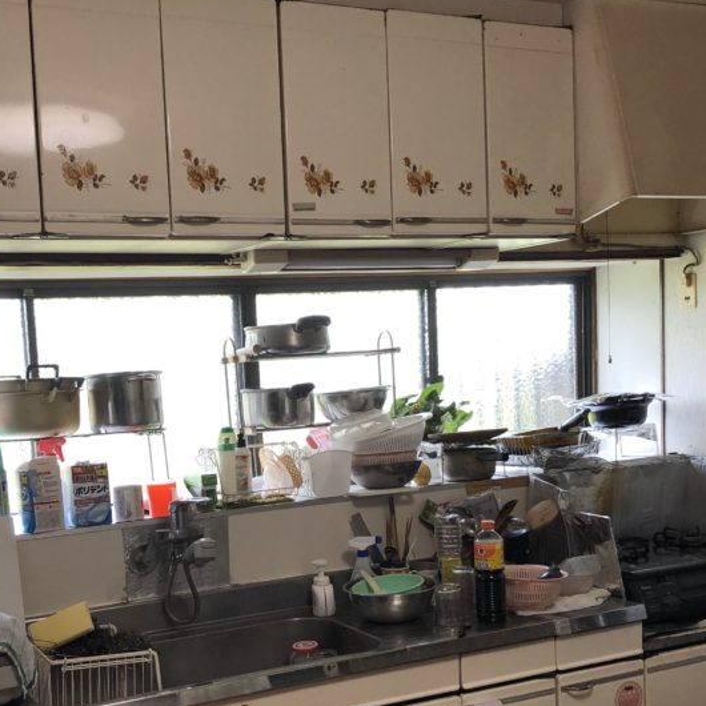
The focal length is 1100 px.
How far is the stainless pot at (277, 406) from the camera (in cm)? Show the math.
Edges: (241, 411), (314, 404)
Physical size ≈ 20.9 cm
Size in the image = √((314 - 241)² + (411 - 404)²) = 73 px
Distance from the camera = focal length · physical size / size in the image = 1100 · 20.9 / 73 = 314.9 cm
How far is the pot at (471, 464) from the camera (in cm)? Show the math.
Edges: (442, 464), (499, 461)
Physical size ≈ 18.2 cm
Size in the image = √((499 - 442)² + (464 - 461)²) = 57 px
Distance from the camera = focal length · physical size / size in the image = 1100 · 18.2 / 57 = 351.2 cm
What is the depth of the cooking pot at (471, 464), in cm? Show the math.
Edges: (443, 464), (499, 461)
Physical size ≈ 18.1 cm
Size in the image = √((499 - 443)² + (464 - 461)²) = 56 px
Distance from the camera = focal length · physical size / size in the image = 1100 · 18.1 / 56 = 355.5 cm
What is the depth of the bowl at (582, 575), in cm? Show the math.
Edges: (579, 555), (579, 594)
Physical size ≈ 11.3 cm
Size in the image = 594 - 555 = 39 px
Distance from the camera = focal length · physical size / size in the image = 1100 · 11.3 / 39 = 318.7 cm
